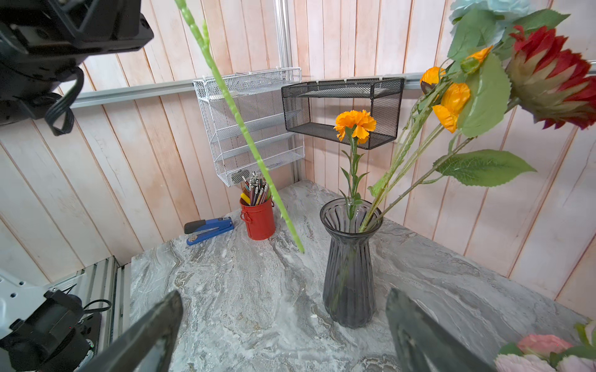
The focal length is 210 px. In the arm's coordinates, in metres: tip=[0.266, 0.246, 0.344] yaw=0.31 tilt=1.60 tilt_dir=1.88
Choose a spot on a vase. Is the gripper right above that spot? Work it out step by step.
Vase: at (348, 287)
Going straight down, the gripper lands: below the image
Error right in the image ≈ 0.078 m
Error up in the image ≈ 0.183 m
Image right, in the arm's axes = (cos(yaw), sin(yaw)) = (cos(0.31), sin(0.31)) = (0.952, 0.305)
Image up, in the arm's axes = (-sin(yaw), cos(yaw)) = (-0.305, 0.952)
Move = error right × image right + error up × image up = 0.078 × (0.952, 0.305) + 0.183 × (-0.305, 0.952) = (0.018, 0.198) m
Goal = tip + move = (0.266, 0.246) + (0.018, 0.198) = (0.284, 0.444) m
Length of the move = √(0.018² + 0.198²) = 0.199 m
Lined up (within 0.02 m)? 0.199 ≥ 0.02, so no
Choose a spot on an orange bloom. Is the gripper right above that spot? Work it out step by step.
Orange bloom: at (352, 118)
Going straight down, the gripper lands: below the image
Error right in the image ≈ 0.118 m
Error up in the image ≈ 0.314 m
Image right, in the arm's axes = (cos(yaw), sin(yaw)) = (cos(0.31), sin(0.31)) = (0.952, 0.305)
Image up, in the arm's axes = (-sin(yaw), cos(yaw)) = (-0.305, 0.952)
Move = error right × image right + error up × image up = 0.118 × (0.952, 0.305) + 0.314 × (-0.305, 0.952) = (0.017, 0.335) m
Goal = tip + move = (0.266, 0.246) + (0.017, 0.335) = (0.283, 0.581) m
Length of the move = √(0.017² + 0.335²) = 0.335 m
Lined up (within 0.02 m)? 0.335 ≥ 0.02, so no
